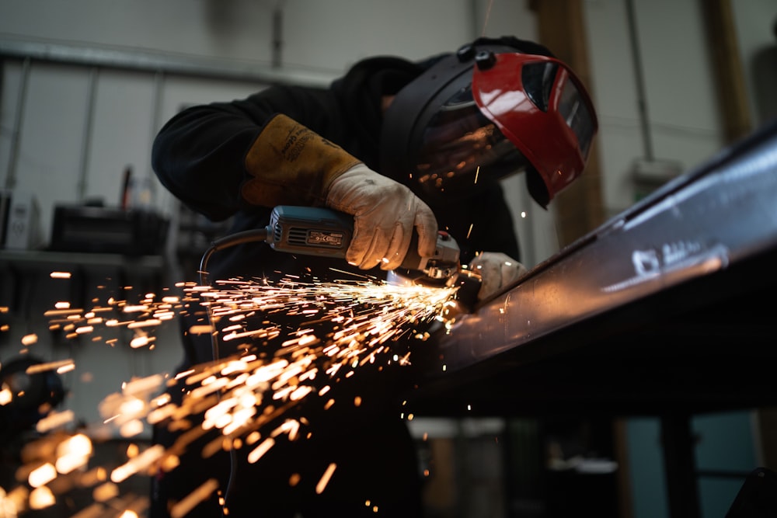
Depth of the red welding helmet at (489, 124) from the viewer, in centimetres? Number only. 105.8
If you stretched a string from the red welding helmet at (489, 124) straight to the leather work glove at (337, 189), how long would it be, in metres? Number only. 0.256
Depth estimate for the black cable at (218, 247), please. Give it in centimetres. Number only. 96.6
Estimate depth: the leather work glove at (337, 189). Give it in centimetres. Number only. 92.1
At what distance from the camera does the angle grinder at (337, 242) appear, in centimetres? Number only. 92.4
